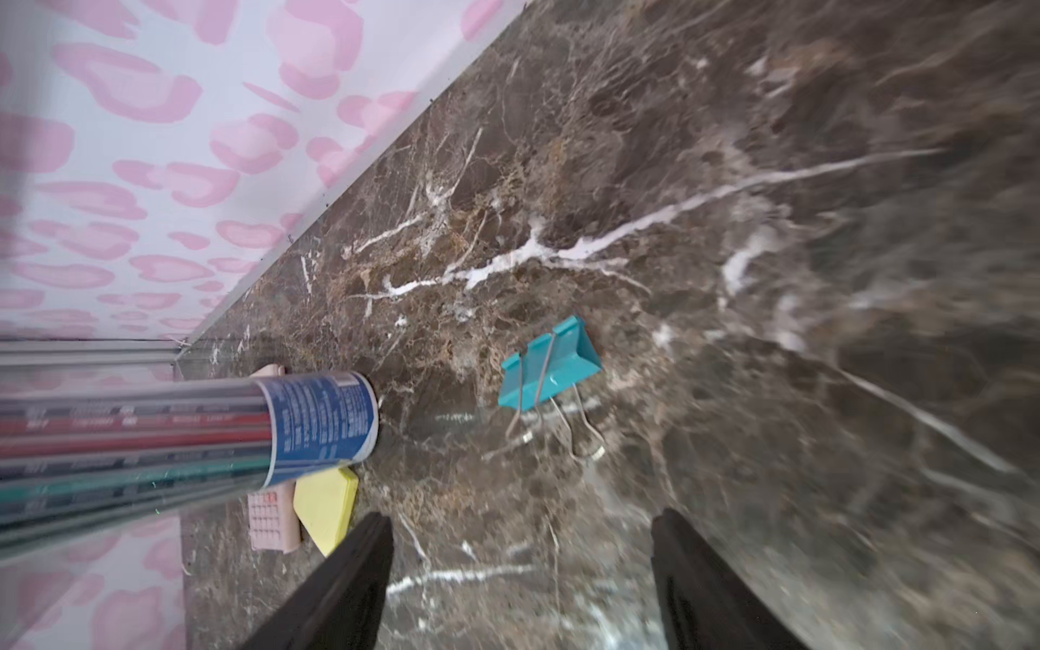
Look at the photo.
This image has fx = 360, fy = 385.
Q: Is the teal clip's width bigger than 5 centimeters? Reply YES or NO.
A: NO
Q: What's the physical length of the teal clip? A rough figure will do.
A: About 5 centimeters
